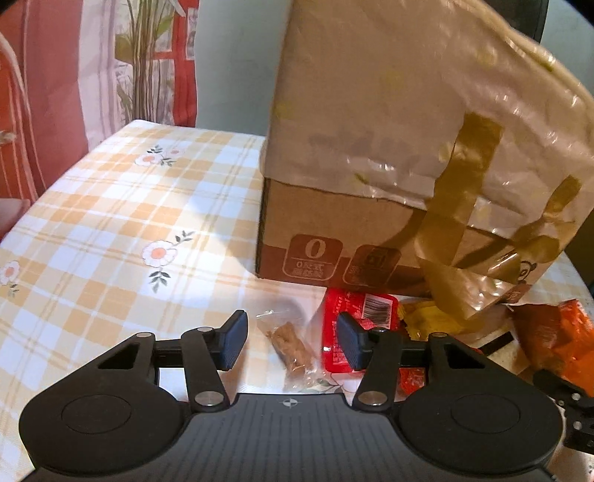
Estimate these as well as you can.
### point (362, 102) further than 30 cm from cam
no

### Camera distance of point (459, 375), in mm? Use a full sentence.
The depth of point (459, 375) is 62 mm.

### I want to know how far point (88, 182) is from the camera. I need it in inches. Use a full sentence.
The range from the camera to point (88, 182) is 10.2 in.

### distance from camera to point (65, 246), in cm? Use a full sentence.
Point (65, 246) lies at roughly 19.1 cm from the camera.

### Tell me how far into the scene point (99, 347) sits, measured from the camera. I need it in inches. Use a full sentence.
Relative to the camera, point (99, 347) sits at a depth of 5.6 in.

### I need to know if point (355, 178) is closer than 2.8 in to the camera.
no

